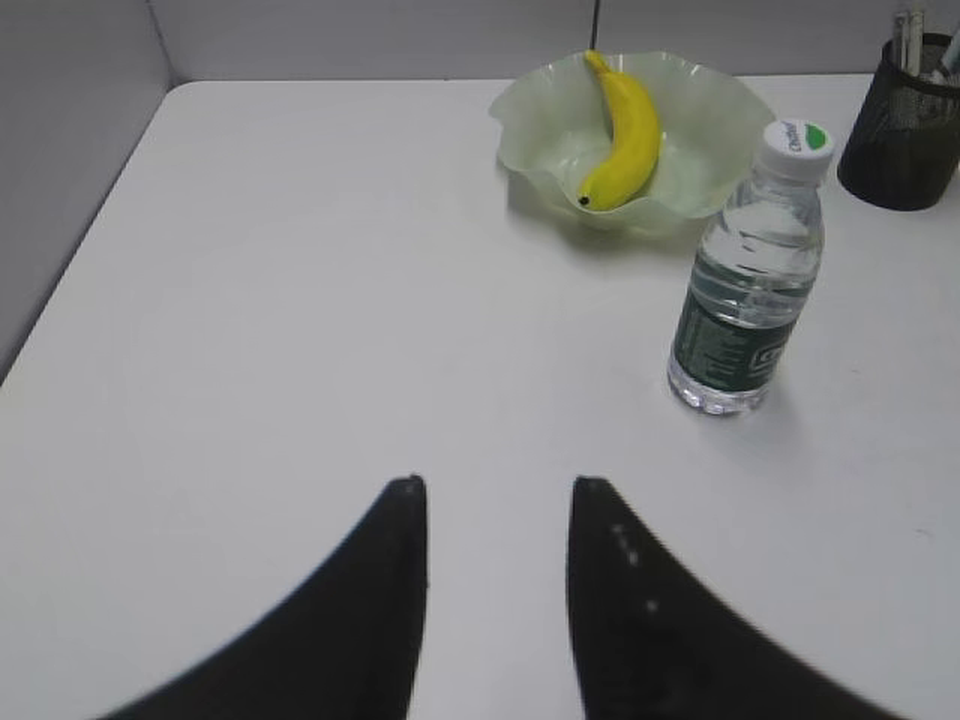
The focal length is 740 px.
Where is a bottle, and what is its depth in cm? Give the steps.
Location: (761, 246)
Edge pixels: (701, 243), (809, 288)
Size in the image = sqrt((809 - 701)^2 + (288 - 243)^2) = 117 px
Real size: about 5.5 cm
Distance from the camera = focal length * real size / size in the image = 740 * 5.5 / 117 = 34.8 cm
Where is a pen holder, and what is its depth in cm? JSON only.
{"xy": [902, 156], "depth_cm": 53.8}
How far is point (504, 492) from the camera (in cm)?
40.0
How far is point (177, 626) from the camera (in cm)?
35.4
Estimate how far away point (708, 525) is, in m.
0.39
